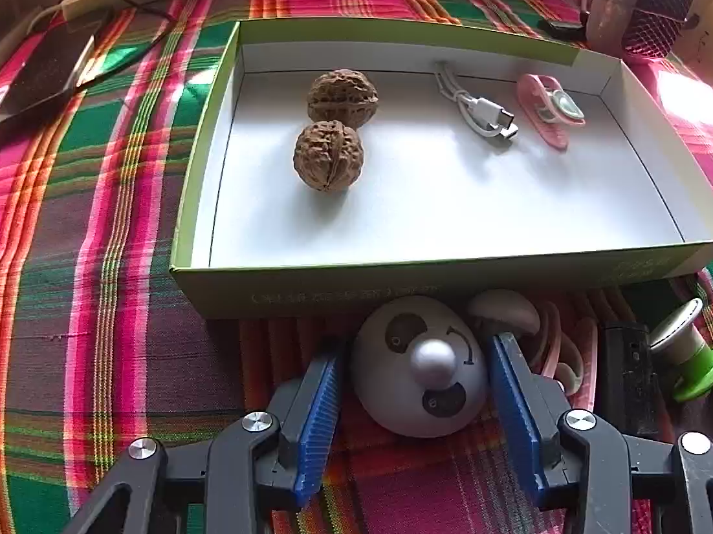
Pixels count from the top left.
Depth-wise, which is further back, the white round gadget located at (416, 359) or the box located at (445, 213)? the box
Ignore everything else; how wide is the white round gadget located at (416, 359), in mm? 40 mm
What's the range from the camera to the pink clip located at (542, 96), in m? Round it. 0.20 m
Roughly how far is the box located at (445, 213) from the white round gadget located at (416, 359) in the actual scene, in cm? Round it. 8 cm
